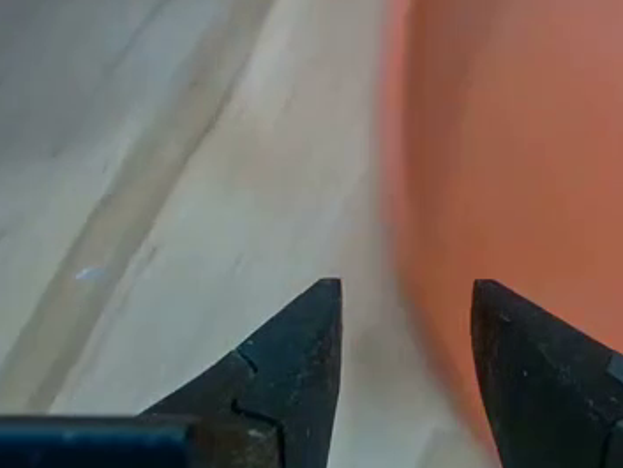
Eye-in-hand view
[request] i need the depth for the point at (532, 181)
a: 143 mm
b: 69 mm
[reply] a
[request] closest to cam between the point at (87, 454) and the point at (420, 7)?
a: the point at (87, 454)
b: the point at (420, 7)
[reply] a
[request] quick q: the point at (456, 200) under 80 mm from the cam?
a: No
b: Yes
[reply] a
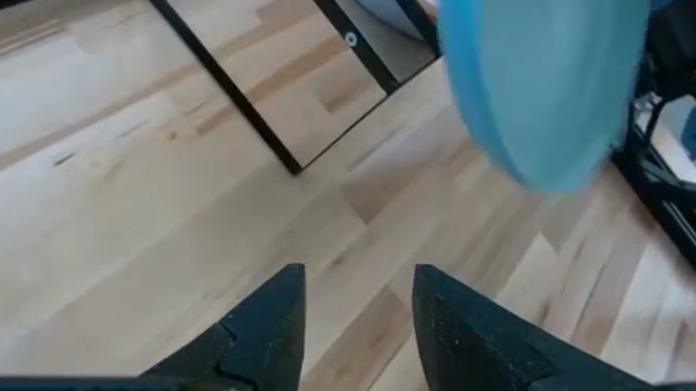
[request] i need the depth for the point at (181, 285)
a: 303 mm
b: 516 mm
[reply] a
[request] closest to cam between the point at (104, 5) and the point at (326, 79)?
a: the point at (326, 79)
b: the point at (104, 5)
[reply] b
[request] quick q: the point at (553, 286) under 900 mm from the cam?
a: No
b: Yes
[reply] b
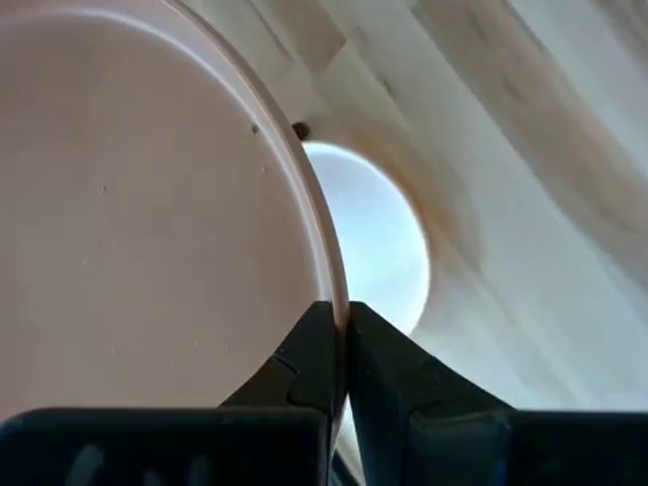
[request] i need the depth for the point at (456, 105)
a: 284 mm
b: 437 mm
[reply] a
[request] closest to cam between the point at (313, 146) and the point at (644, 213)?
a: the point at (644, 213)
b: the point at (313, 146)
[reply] a
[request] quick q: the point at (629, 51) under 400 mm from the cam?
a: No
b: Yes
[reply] b
